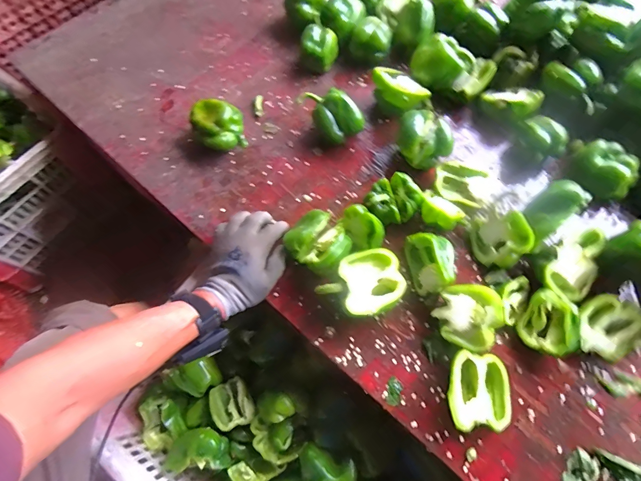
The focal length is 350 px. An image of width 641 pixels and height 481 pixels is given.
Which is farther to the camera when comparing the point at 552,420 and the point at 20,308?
the point at 20,308

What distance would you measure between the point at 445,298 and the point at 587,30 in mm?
486

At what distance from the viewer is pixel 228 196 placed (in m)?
0.566

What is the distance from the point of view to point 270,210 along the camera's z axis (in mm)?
555

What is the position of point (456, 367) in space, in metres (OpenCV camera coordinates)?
(0.162, 0.150, 0.418)

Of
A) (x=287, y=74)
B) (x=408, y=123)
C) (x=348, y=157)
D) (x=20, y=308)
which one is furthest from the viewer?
(x=20, y=308)

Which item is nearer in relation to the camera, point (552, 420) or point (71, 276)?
point (552, 420)

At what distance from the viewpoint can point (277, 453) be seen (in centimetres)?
51.8

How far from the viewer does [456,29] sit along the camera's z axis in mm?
611

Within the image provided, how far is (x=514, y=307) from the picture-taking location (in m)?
0.455

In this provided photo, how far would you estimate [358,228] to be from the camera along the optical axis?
19.42 inches

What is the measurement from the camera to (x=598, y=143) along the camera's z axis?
1.679ft

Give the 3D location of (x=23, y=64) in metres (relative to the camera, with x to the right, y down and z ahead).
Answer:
(-0.569, -0.336, 0.674)

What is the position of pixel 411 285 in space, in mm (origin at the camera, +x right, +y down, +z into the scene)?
(130, 65, 502)

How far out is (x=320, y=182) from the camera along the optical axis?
57.2 cm

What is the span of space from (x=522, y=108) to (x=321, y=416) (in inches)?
22.57

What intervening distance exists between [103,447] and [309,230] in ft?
1.336

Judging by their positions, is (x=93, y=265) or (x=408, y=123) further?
(x=93, y=265)

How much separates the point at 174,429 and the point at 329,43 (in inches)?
27.91

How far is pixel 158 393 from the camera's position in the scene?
595 millimetres

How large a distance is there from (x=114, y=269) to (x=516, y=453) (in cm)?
96.4

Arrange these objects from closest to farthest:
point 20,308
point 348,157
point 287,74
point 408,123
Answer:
1. point 408,123
2. point 348,157
3. point 287,74
4. point 20,308

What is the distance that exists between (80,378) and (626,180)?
692 mm
